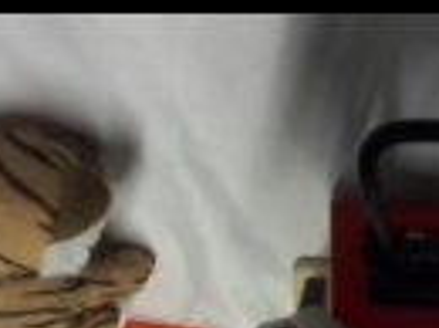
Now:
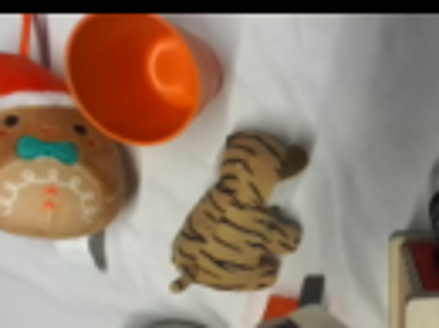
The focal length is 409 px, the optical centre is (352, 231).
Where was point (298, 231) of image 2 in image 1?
[146, 257]
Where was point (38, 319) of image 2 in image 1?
out of view
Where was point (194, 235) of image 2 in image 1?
out of view
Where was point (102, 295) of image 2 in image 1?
out of view
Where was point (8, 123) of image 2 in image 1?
out of view
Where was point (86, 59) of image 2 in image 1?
out of view
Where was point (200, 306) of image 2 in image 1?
out of view
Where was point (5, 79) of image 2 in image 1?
out of view
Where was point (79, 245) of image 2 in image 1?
out of view
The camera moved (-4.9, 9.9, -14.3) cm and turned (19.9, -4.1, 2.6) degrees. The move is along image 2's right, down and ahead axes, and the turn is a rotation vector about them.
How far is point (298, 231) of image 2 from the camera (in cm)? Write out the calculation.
Same point in image 1: (146, 257)
Lens distortion: small
Without the rotation = (146, 257) rotated by (-19.9, 4.1, -2.6) degrees = (170, 415)
Parallax in y = 415 - 231 = 184 px
Pixels from centre = 415 - 231 = 184 px
Depth = (focal length * move down - pixels from centre * move ahead) / parallax = (409 * 9.9 - 184 * (-14.3)) / 184 = (4049.1 - (-2631.2)) / 184 = 6680.3 / 184 = 36.3 cm
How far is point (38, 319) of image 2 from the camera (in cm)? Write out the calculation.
Same point in image 1: out of view, so can't triangulate
Estimated depth ≈ 40.0 cm
